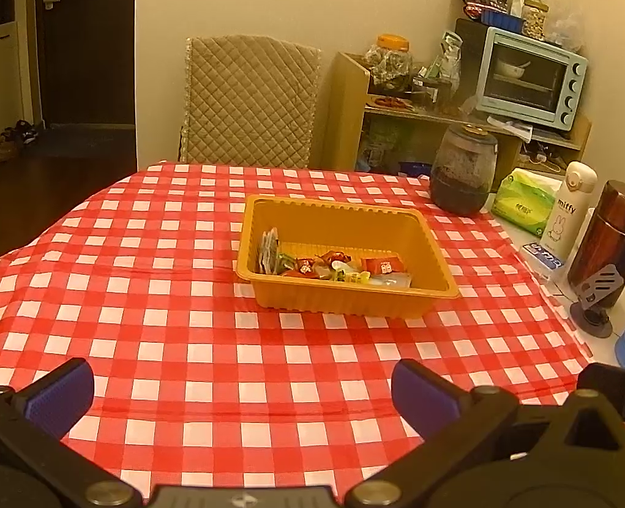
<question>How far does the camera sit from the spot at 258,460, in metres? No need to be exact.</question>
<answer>0.39 m</answer>
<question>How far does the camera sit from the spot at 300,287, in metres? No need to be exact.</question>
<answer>0.54 m</answer>
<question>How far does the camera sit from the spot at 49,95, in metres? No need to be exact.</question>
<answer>2.88 m</answer>
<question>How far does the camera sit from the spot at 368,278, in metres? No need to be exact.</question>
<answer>0.60 m</answer>
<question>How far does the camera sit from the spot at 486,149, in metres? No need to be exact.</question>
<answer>0.82 m</answer>
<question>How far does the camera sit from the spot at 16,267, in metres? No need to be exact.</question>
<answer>0.55 m</answer>
